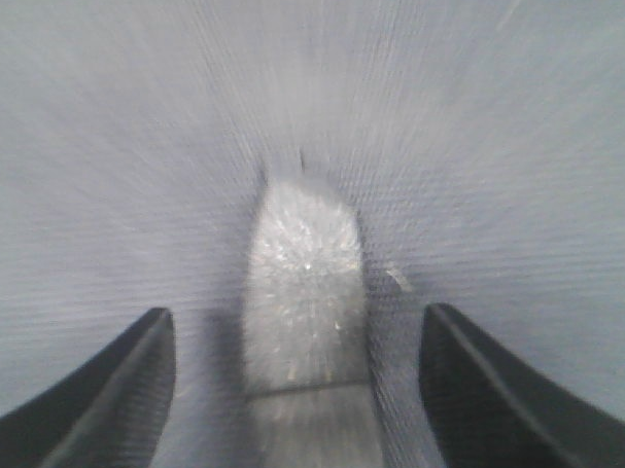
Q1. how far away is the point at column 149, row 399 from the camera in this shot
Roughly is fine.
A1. 4 in

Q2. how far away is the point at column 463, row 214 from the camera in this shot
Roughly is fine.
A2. 6 in

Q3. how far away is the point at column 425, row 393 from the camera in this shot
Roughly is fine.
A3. 5 in

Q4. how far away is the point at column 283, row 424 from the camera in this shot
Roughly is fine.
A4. 6 in

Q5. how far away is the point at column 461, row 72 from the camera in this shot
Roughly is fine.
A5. 6 in

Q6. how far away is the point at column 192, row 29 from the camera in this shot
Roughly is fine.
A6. 6 in

